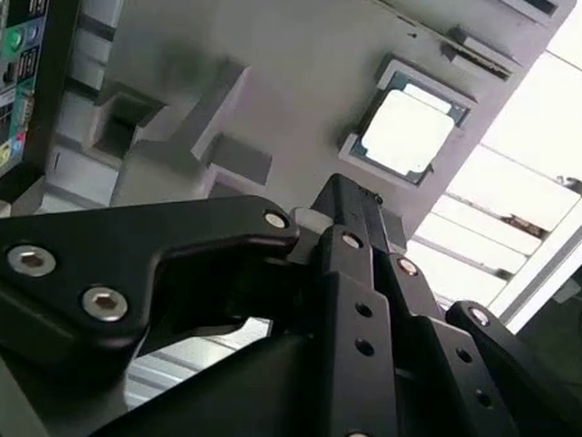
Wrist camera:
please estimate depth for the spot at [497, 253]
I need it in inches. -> about 13.9 inches
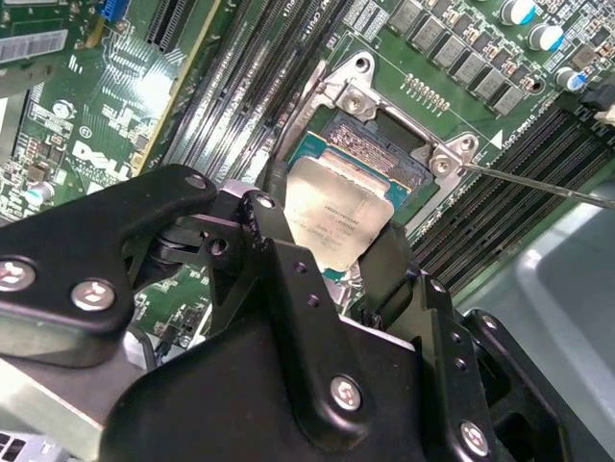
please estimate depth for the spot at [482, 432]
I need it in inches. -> about 2.8 inches
